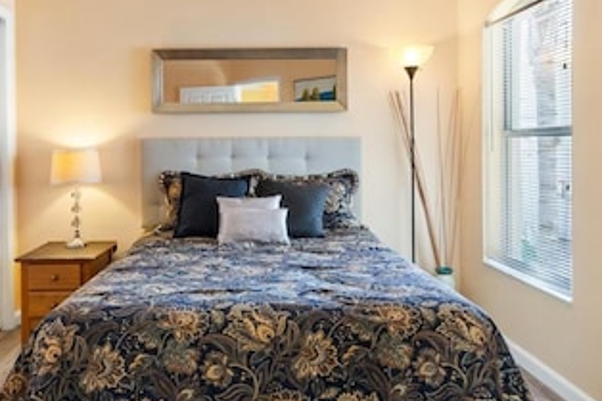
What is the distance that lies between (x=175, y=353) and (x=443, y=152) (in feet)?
9.10

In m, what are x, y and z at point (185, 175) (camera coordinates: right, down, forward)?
(-0.77, -0.17, 3.39)

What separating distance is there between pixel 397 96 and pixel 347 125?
0.41 meters

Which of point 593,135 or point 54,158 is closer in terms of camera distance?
point 593,135

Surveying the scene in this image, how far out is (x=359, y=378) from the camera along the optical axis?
182 cm

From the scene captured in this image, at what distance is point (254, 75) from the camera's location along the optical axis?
12.2ft

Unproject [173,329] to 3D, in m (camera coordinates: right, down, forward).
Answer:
(-0.43, 0.42, 1.75)

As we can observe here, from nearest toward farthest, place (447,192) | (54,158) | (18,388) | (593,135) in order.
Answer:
(18,388)
(593,135)
(54,158)
(447,192)

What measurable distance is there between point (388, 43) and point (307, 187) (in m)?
1.33

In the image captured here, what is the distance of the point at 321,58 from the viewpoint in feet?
12.4

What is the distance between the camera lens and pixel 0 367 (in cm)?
293

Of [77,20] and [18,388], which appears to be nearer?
[18,388]

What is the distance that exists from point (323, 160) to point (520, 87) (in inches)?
51.5

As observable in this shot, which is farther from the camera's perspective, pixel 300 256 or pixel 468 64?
pixel 468 64

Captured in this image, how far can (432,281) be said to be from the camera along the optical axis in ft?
7.32

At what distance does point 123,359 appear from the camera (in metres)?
1.71

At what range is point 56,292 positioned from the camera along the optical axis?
3040 millimetres

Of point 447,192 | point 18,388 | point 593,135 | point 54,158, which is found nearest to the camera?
point 18,388

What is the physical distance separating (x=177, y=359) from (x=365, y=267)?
976 mm

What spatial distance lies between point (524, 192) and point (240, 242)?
1718 mm

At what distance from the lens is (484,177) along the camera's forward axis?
11.8 ft

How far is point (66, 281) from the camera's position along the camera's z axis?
3054 millimetres

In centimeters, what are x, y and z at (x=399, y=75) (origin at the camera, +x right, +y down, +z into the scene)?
(69, -91, 388)
